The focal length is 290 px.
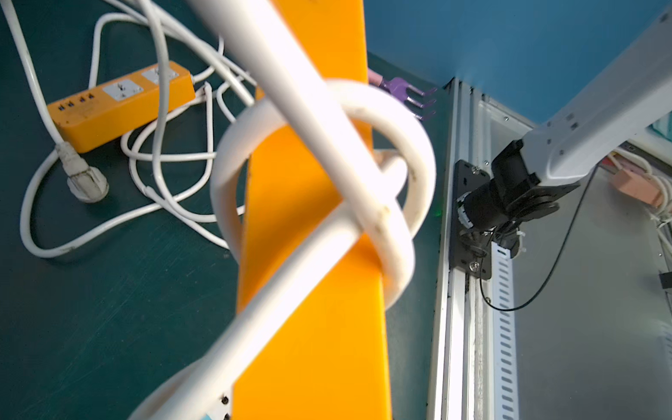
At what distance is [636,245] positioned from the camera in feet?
2.132

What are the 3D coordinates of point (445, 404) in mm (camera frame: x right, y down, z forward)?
(129, 219, 355)

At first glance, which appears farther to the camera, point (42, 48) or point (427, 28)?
point (427, 28)

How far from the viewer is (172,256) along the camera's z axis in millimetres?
295

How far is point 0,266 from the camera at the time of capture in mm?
232

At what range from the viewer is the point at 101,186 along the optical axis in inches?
10.67

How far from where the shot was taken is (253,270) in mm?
64

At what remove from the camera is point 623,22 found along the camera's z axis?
0.525 metres

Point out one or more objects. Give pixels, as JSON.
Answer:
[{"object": "white cord", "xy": [284, 75]}]

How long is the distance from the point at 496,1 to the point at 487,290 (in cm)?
44.3

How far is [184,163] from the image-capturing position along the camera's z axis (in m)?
0.337

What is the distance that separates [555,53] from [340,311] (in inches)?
27.63

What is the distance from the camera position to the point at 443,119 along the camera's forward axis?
22.15 inches

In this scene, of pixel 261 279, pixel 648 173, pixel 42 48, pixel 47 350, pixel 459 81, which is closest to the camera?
pixel 261 279

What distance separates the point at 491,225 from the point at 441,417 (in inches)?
9.72

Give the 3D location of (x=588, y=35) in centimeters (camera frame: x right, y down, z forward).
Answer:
(41.9, -27.5, 54.5)

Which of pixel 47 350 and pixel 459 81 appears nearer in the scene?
pixel 47 350

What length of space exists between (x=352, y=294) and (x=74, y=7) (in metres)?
0.521
